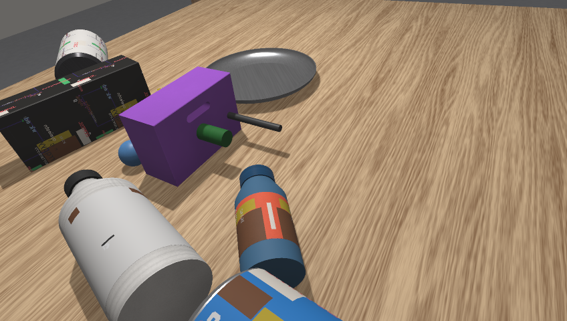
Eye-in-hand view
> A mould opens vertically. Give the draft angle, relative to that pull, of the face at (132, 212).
~65 deg
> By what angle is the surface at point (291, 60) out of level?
~23 deg
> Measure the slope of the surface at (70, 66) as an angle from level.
~90 deg
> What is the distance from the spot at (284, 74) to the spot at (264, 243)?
~32.3 centimeters
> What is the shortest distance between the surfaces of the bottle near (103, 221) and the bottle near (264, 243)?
~1.8 centimeters
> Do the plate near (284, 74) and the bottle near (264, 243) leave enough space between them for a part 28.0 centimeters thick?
no
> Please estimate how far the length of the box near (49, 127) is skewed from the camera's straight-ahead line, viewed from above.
~47 deg
